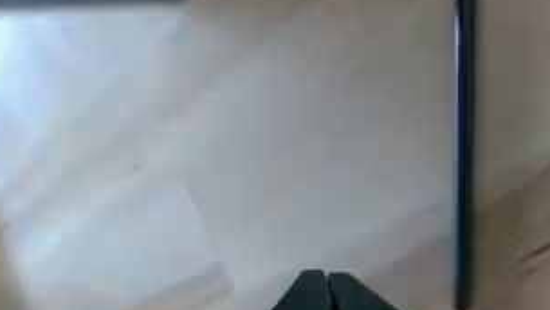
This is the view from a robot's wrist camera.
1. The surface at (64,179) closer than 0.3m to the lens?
Yes.
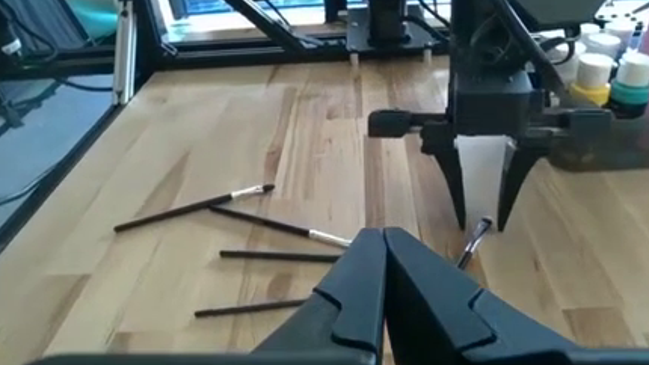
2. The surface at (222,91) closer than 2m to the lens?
Yes.
